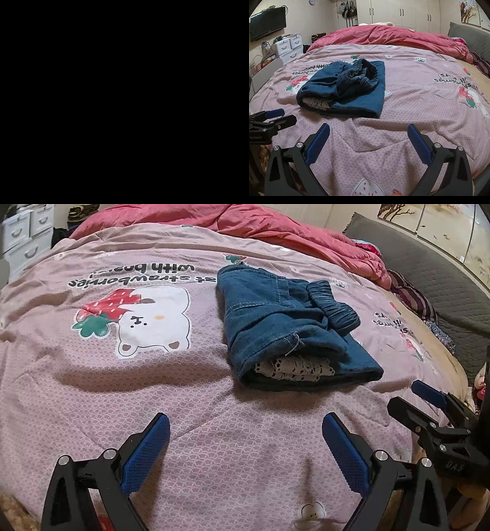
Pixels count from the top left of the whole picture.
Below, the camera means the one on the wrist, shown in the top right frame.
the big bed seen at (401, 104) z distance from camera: 0.182 m
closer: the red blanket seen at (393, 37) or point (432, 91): Point (432, 91)
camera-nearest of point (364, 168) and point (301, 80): Point (364, 168)
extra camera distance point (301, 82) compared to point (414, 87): 0.059 m
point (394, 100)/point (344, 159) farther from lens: Point (394, 100)
